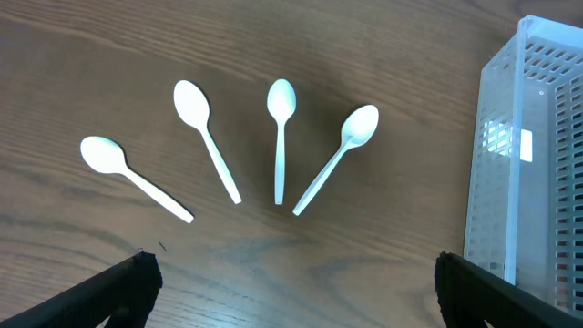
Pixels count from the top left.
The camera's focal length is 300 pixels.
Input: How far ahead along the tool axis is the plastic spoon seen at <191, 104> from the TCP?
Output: ~11.4 inches
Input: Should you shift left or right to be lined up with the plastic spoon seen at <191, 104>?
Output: Left
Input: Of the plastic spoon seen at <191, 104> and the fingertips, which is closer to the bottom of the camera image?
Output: The fingertips
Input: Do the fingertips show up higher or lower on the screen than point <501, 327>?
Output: Higher
